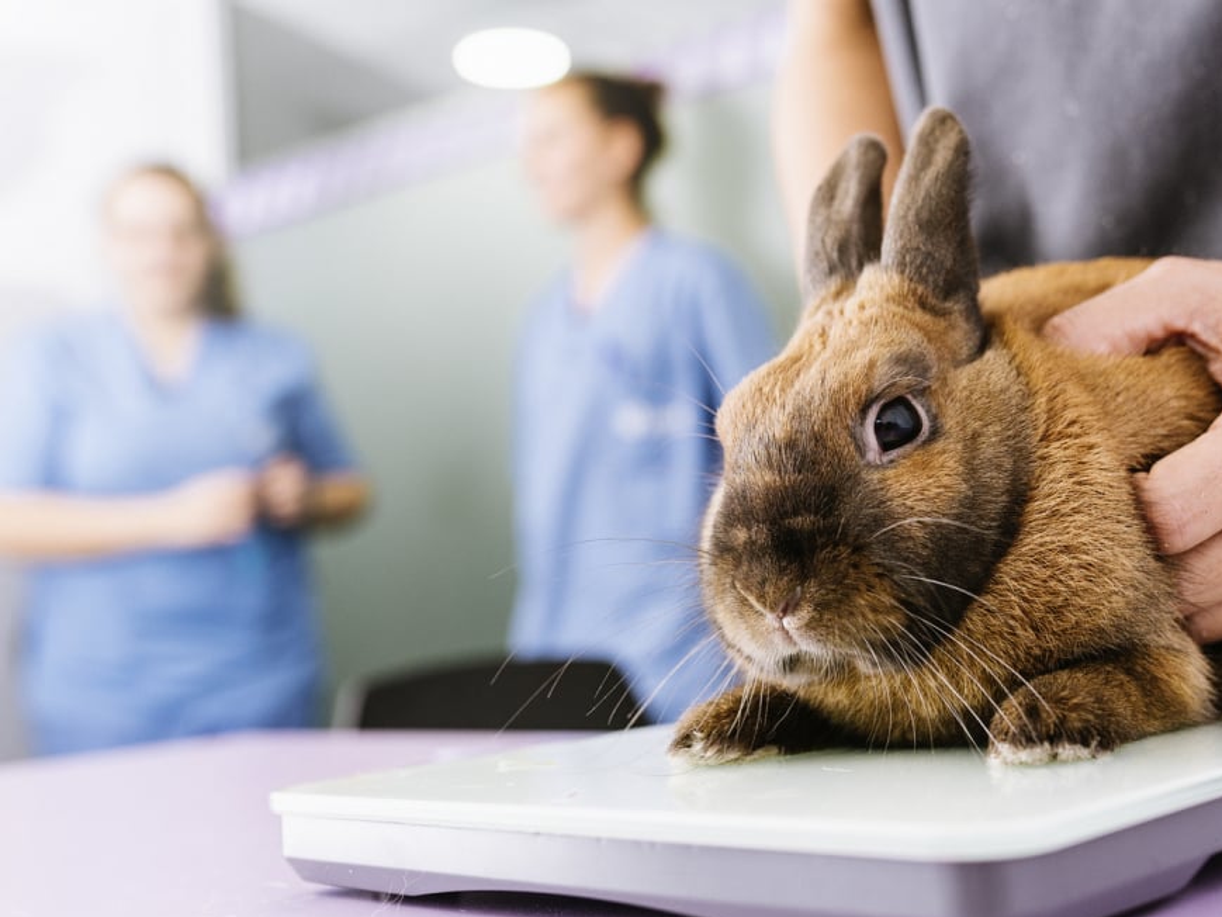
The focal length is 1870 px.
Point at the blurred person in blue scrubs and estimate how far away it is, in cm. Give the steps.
Location: (622, 404)
Edges: (611, 80), (647, 713)
Size in pixels = sqrt((647 - 611)^2 + (713 - 80)^2) = 634 px
Physical size ≈ 95.1 cm
Distance = focal length * physical size / size in pixels = 1870 * 95.1 / 634 = 280.5 cm
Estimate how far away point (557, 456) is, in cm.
288.0
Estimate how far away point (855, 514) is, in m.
1.037
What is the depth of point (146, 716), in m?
3.104
